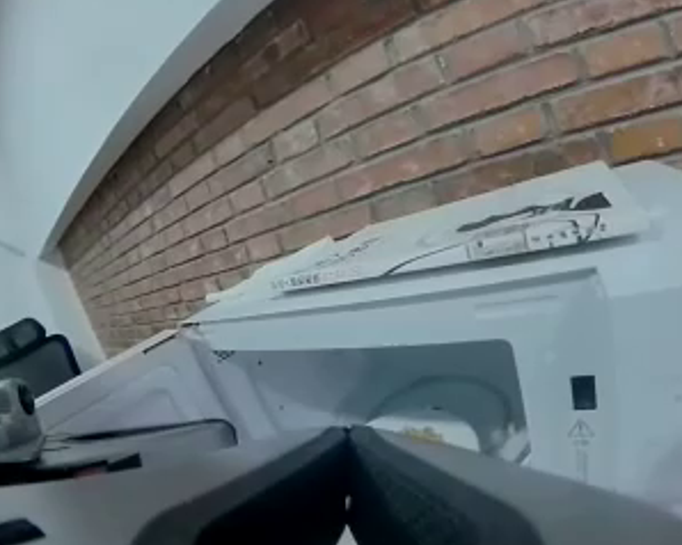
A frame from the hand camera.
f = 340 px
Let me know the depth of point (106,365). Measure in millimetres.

Point (106,365) sits about 277 millimetres away.

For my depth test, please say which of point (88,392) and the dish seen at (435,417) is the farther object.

My answer is the dish seen at (435,417).

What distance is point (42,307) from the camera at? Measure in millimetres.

Estimated at 1794 millimetres.

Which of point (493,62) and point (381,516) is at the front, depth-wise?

The nearer one is point (381,516).

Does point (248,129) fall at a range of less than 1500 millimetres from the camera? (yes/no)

yes

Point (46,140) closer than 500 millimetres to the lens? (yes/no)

no

